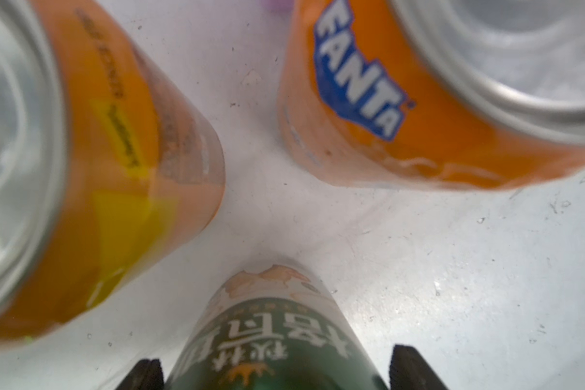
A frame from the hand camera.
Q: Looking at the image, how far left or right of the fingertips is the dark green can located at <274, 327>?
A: Right 4 mm
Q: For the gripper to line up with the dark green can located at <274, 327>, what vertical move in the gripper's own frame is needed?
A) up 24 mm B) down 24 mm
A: A
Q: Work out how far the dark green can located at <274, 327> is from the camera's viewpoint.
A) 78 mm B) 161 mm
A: A
